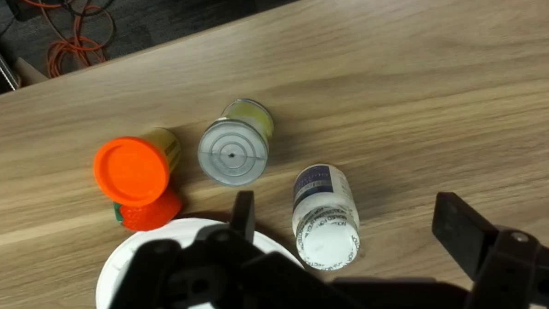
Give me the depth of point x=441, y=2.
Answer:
Roughly 0.234 m from the viewpoint.
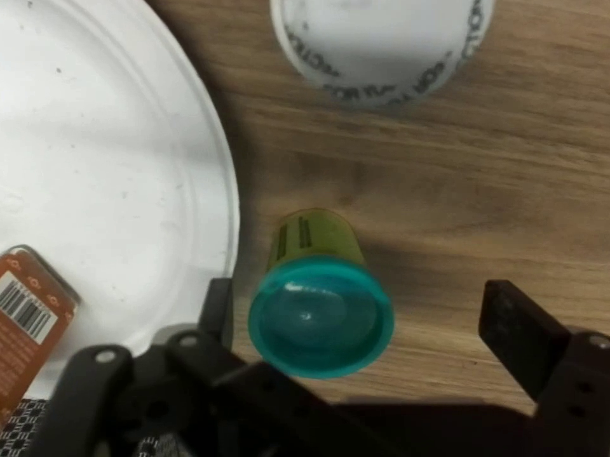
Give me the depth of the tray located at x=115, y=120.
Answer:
Roughly 0.180 m from the viewpoint.
